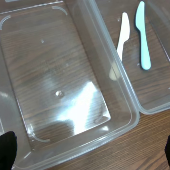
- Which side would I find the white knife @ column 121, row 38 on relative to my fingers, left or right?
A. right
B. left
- A. right
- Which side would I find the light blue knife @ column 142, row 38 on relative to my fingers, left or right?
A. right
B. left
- A. right
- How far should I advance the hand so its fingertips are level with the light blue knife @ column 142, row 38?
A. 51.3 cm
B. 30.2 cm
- B. 30.2 cm
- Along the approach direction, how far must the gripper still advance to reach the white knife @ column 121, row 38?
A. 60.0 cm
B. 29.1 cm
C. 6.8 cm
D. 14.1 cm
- B. 29.1 cm
